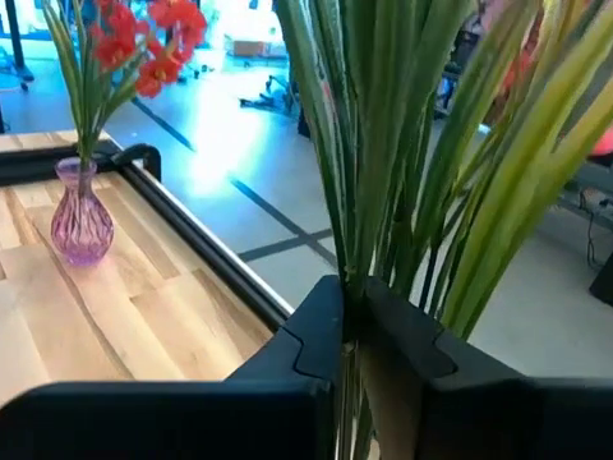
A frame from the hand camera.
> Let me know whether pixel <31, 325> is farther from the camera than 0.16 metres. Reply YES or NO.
YES
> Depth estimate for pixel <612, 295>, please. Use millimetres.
I'd estimate 2090 millimetres.
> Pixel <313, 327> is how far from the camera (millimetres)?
Its depth is about 75 millimetres.
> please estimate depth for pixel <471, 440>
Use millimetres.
Roughly 48 millimetres.
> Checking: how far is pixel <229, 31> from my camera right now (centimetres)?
475.1 centimetres or so.
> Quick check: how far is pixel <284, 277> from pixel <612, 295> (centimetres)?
Approximately 170.9 centimetres.
